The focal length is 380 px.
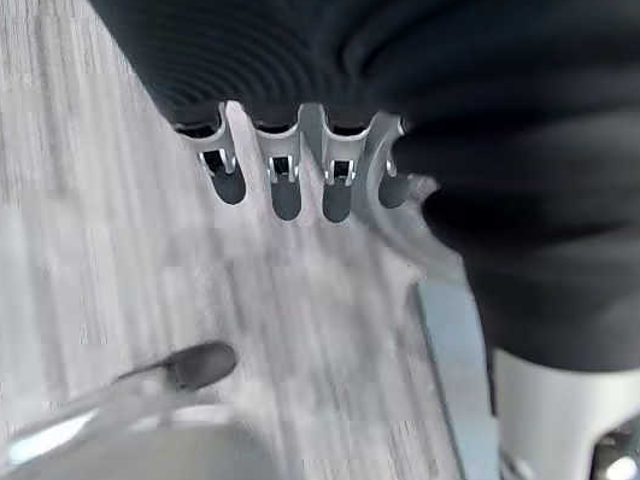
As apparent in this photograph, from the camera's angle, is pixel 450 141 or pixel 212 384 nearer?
pixel 450 141

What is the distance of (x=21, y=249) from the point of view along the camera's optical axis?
514 millimetres

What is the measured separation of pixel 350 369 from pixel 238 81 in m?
0.593

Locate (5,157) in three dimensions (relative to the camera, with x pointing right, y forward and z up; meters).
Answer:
(-0.440, 0.540, 0.115)

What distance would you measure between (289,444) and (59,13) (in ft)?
2.452

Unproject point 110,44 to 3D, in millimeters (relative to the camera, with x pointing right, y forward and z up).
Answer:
(-329, 621, 306)

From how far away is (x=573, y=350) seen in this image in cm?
6.4

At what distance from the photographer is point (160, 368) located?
520mm

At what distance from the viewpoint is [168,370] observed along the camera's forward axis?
52.0 centimetres

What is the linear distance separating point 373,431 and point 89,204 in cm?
56.5

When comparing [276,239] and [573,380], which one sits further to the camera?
[276,239]

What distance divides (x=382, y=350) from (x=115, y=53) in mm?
650

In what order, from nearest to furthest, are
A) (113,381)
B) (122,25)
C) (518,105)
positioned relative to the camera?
(518,105) < (122,25) < (113,381)

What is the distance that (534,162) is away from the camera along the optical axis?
0.055 metres

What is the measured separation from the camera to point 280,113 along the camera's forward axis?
12.8cm

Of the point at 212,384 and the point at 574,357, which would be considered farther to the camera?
the point at 212,384

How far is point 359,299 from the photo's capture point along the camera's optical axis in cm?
65.6

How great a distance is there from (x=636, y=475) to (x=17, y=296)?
0.798 m

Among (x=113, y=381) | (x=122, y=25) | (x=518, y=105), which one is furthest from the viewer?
(x=113, y=381)

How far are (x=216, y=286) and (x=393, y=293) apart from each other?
31.2 cm

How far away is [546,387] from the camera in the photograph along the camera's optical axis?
0.068 meters

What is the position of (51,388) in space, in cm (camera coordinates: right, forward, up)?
(-35.1, 48.1, -19.5)

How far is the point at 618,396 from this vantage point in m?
0.064
